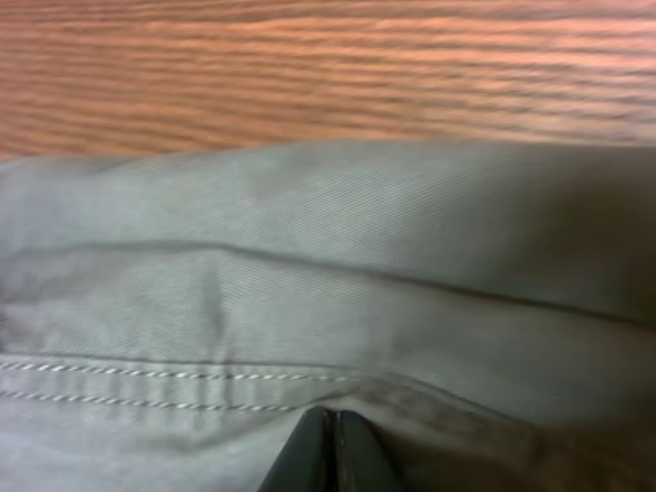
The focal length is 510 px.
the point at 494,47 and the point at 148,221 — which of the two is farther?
the point at 148,221

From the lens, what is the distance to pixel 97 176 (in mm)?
138

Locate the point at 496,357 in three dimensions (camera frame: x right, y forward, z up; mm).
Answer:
(30, 91, -20)

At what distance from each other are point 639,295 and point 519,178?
2.8 centimetres

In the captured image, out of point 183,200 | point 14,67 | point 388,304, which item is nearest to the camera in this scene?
point 388,304

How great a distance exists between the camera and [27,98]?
18.0cm

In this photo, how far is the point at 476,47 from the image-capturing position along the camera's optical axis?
105 mm

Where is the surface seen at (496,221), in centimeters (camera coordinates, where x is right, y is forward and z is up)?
(3.1, 9.2, 0.4)

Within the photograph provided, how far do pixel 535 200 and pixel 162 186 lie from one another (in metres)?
0.087

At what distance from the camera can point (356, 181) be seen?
0.103 metres

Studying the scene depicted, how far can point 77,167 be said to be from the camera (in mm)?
145

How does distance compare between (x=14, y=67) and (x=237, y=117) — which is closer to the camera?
(x=237, y=117)

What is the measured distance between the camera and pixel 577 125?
0.309 ft

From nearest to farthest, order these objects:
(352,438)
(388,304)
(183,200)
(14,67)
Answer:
1. (352,438)
2. (388,304)
3. (183,200)
4. (14,67)

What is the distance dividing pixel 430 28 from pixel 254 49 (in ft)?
0.156

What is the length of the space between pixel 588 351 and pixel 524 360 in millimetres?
11

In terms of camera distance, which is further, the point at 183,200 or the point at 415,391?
the point at 183,200

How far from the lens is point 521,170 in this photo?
9.2 centimetres

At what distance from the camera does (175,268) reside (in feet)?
0.403

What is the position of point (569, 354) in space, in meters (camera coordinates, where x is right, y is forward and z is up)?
(0.042, 0.087, -0.019)

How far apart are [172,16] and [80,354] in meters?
0.100

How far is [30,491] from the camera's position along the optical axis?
143 millimetres

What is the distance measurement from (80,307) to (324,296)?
0.072m
